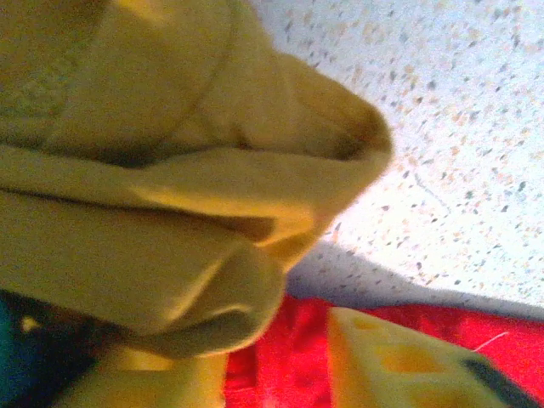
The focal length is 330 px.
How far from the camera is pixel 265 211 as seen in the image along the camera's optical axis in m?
0.057

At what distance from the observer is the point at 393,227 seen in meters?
0.139

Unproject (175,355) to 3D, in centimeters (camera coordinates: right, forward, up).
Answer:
(-1.7, 5.8, -2.7)

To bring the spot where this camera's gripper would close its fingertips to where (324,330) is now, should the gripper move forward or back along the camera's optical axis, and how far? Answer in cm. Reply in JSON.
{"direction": "forward", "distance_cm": 3.9}

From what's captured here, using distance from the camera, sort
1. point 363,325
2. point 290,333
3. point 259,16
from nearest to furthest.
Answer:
point 363,325 < point 259,16 < point 290,333

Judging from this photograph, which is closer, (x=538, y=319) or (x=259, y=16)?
(x=259, y=16)

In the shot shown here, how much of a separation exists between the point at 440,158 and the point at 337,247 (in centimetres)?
5.5

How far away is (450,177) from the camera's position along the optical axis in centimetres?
13.7

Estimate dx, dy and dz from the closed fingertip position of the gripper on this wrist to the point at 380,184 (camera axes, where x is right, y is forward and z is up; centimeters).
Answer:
(4.2, 3.8, 4.2)

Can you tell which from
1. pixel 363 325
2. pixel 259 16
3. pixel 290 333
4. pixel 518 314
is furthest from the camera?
pixel 518 314

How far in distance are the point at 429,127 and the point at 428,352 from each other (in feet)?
0.297

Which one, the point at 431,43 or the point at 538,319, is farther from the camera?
the point at 538,319

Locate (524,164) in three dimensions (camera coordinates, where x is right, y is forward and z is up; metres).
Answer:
(0.110, 0.142, 0.017)

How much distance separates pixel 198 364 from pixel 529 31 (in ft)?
0.517

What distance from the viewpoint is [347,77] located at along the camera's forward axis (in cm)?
11.5

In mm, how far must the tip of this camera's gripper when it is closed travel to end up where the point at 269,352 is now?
38

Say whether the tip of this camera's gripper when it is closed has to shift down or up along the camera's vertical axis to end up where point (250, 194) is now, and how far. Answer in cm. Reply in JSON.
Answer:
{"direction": "up", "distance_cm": 3.6}

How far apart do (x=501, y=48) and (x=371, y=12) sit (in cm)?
5.5

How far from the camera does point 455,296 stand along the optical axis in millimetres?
160

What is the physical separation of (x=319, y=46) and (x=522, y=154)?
0.334ft

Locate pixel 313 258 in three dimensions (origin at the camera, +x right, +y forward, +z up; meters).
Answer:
(0.017, 0.136, -0.023)

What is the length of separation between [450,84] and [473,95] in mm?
11

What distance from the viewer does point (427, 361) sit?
64 mm

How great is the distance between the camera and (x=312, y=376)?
0.131 metres

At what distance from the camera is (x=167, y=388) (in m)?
0.055

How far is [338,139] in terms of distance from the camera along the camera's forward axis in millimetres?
77

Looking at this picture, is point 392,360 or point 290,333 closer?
point 392,360
